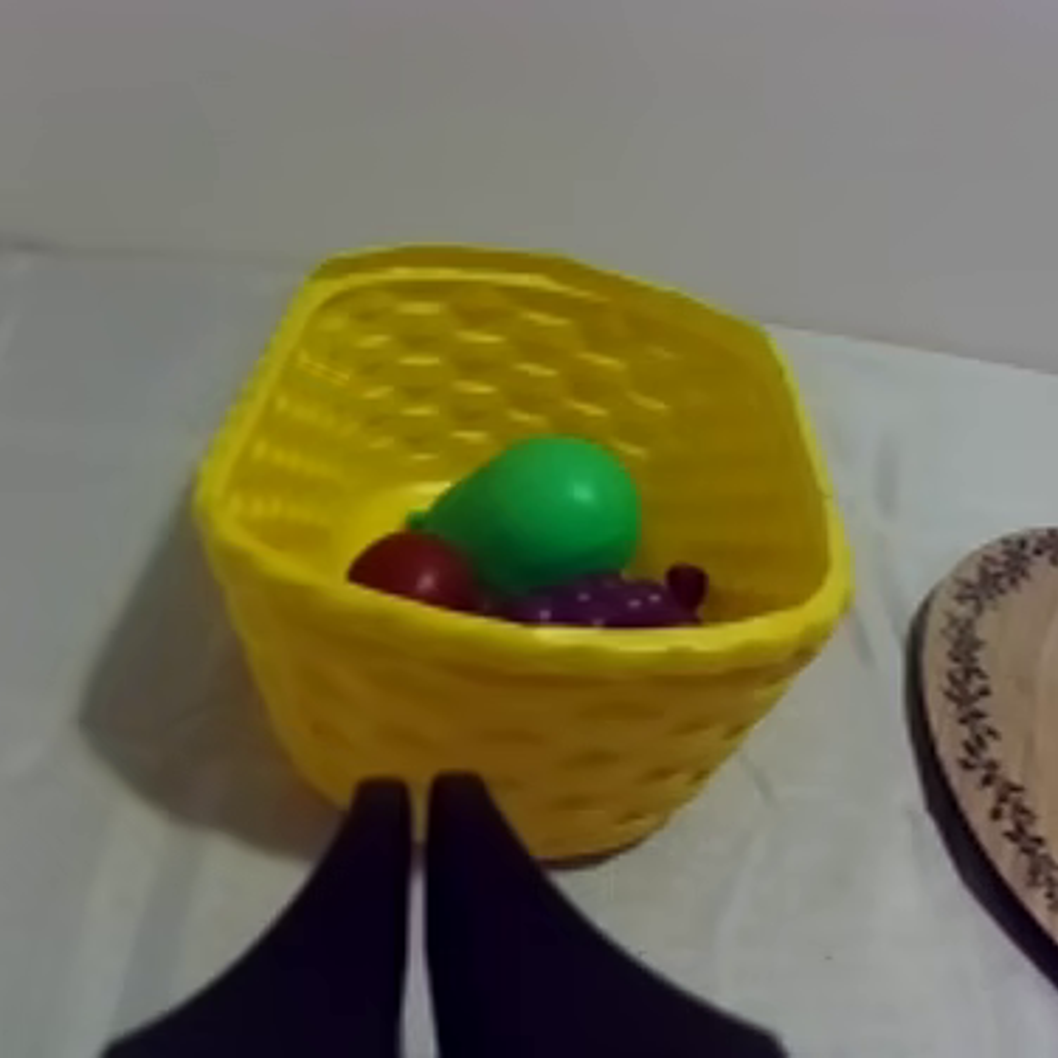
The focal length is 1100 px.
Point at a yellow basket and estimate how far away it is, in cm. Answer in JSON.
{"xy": [575, 738], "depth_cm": 28.1}
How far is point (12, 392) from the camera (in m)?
0.549
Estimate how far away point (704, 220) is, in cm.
63.2
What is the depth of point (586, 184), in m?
0.629
